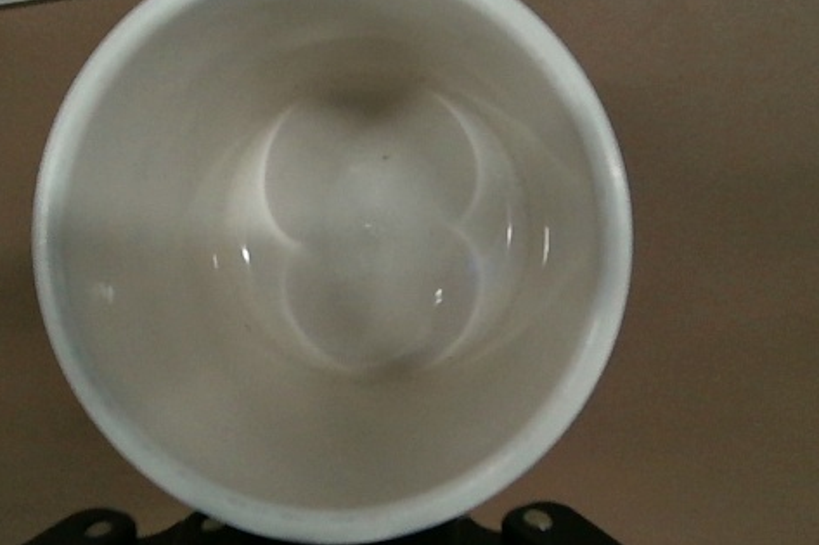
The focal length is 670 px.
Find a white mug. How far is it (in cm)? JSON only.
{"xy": [331, 215], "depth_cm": 18.2}
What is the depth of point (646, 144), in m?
0.236
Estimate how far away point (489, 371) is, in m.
0.148
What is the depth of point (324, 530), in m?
0.104
